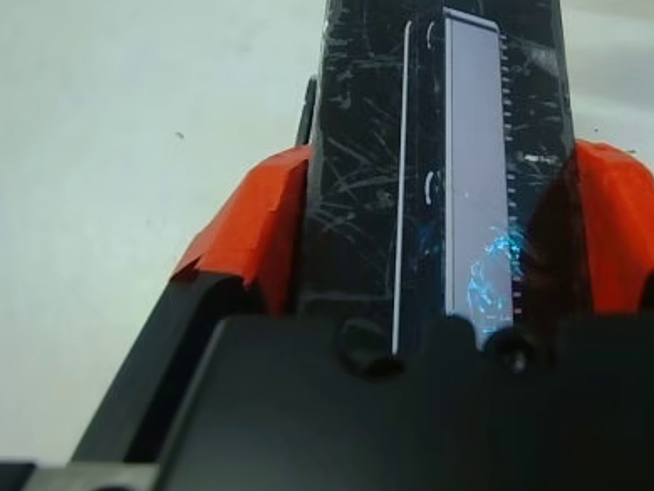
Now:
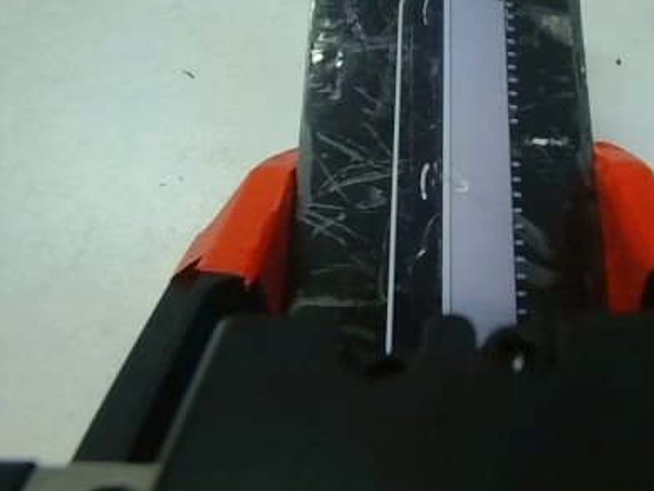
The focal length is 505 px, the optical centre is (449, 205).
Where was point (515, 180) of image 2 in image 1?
moved
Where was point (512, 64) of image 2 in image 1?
moved
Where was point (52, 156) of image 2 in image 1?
[120, 203]
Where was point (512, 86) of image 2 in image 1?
moved
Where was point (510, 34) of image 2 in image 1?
moved
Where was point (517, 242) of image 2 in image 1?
moved
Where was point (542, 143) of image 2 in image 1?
moved
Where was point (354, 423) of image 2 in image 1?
on the gripper
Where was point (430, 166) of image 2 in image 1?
moved
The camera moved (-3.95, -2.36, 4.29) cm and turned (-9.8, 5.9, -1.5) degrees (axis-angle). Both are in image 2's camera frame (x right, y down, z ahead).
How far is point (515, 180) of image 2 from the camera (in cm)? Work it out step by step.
In image 1: it moved, so can't triangulate
Depth ~ 11.0 cm
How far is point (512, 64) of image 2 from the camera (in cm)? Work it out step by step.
In image 1: it moved, so can't triangulate
Depth ~ 11.9 cm
